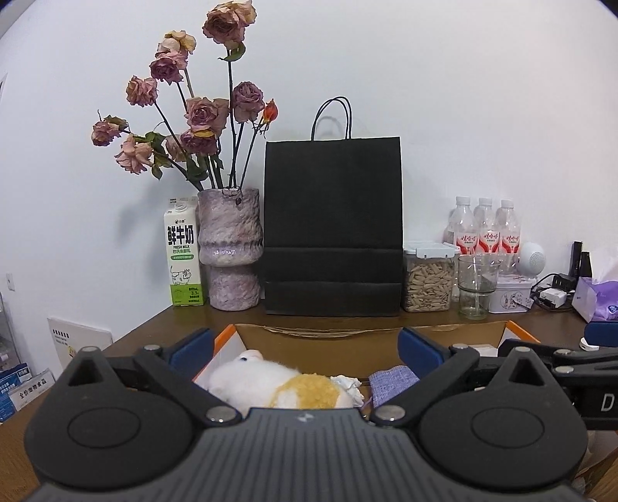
Compared with the plush toy, is the black paper bag at 333,234 farther from the camera or closer to it?
[1] closer
[2] farther
2
Is the black paper bag at 333,234 too wide to grasp if the fingers open to 100 mm?
[1] No
[2] Yes
2
To get to the plush toy, which way along the depth axis does the milk carton at 179,218 move, closer to the camera or farther from it?
[1] closer
[2] farther
1
Which direction, right or left, gets the milk carton at 179,218 over to the black paper bag at 333,234?
[1] right
[2] left
1
